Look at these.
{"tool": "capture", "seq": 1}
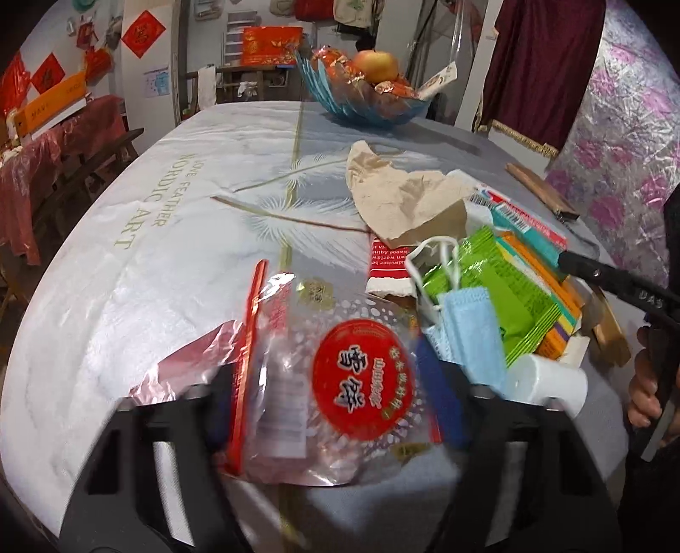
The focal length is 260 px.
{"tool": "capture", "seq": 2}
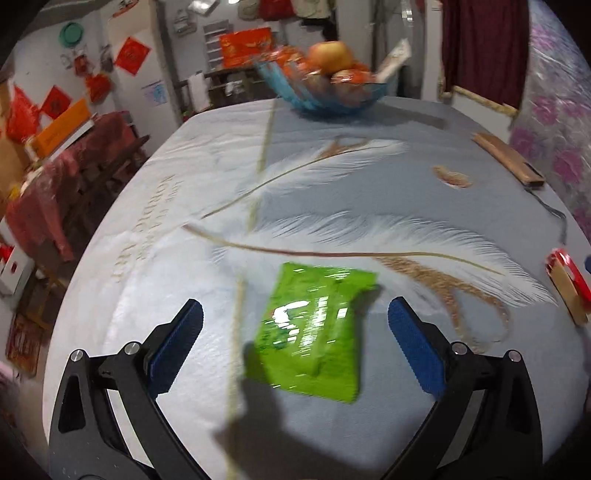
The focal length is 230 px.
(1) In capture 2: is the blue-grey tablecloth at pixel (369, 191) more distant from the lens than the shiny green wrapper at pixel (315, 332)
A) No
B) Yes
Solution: B
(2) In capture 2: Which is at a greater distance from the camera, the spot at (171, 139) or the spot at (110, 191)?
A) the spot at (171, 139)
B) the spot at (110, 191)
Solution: B
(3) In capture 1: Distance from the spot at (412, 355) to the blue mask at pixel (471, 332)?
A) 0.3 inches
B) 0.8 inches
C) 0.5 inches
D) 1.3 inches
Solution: D
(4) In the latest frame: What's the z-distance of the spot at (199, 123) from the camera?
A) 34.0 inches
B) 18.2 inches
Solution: B
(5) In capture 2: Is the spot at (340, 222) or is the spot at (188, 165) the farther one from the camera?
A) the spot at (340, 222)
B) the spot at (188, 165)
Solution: B
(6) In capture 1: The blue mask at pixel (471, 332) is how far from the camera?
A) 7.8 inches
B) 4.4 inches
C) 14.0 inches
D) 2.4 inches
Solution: B
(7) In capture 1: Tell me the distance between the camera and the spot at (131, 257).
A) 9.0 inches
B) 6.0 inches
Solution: B
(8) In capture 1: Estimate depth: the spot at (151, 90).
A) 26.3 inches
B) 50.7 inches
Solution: B
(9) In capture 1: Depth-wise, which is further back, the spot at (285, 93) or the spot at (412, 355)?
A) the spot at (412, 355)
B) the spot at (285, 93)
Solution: B
